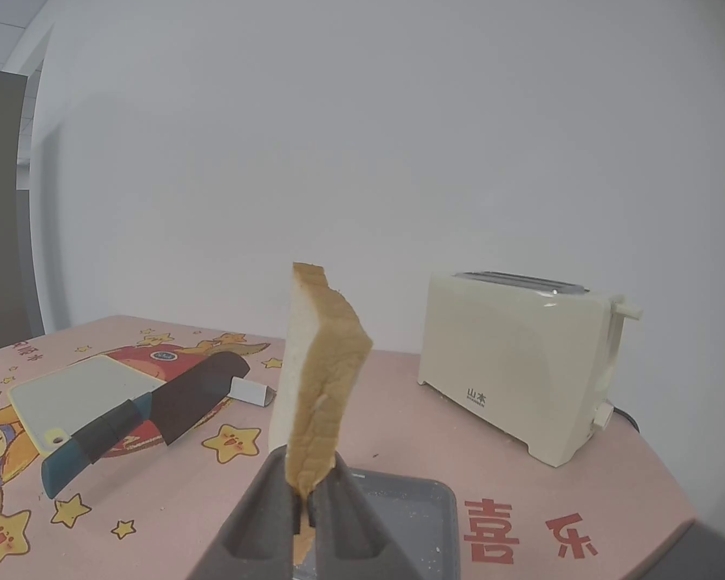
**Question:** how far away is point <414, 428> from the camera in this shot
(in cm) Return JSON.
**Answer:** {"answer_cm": 28.7}

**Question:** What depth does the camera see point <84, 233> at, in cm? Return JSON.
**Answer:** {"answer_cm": 64.6}

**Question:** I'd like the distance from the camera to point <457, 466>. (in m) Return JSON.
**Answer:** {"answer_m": 0.230}

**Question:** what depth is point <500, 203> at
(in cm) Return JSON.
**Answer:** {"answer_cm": 43.4}

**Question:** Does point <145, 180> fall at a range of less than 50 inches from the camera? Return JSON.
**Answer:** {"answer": true}

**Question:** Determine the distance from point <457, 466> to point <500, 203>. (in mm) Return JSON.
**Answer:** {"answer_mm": 384}

